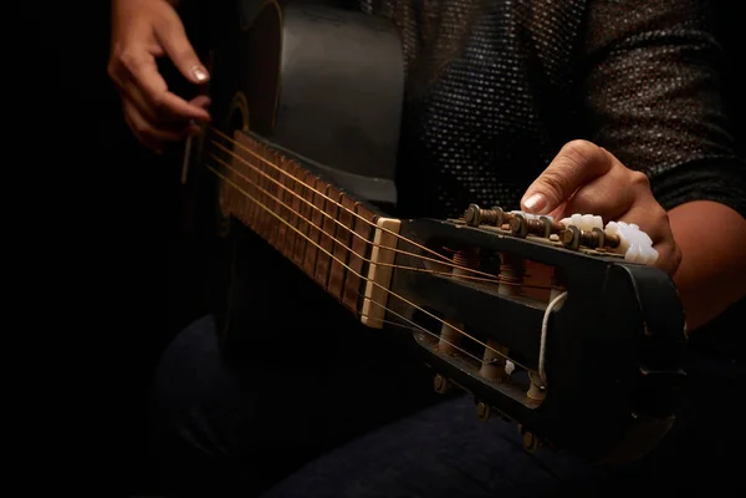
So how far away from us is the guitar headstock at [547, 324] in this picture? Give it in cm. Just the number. 47.5
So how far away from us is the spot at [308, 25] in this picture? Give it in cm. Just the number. 85.5
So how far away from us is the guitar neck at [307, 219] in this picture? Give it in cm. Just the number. 66.3
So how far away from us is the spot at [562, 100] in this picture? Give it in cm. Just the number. 80.7
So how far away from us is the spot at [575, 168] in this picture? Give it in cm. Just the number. 57.0
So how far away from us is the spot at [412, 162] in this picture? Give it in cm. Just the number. 87.8
